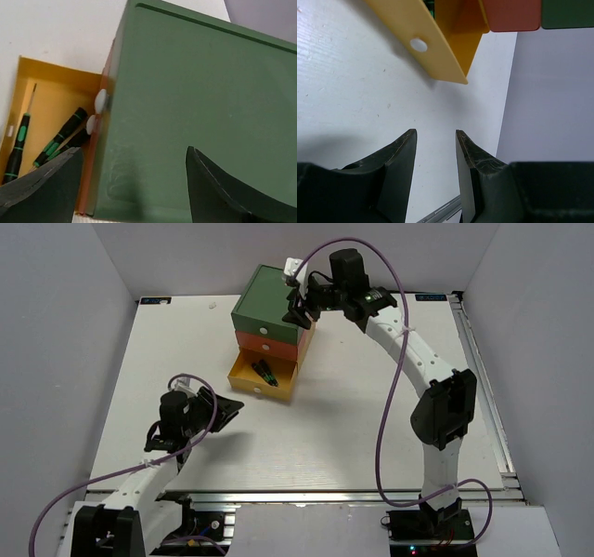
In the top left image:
* **distance between point (218, 130) and the open yellow drawer at (50, 89):** 28.0 cm.
* **Euclidean point (236, 150)–point (136, 153):** 8.4 cm.
* **measured depth of the open yellow drawer at (50, 89):** 42.4 cm.
* **point (218, 130)-point (282, 51) closer to camera:** Point (218, 130).
* **camera range to point (52, 67):** 38.3 cm.
* **point (26, 9) camera depth:** 45.4 cm.
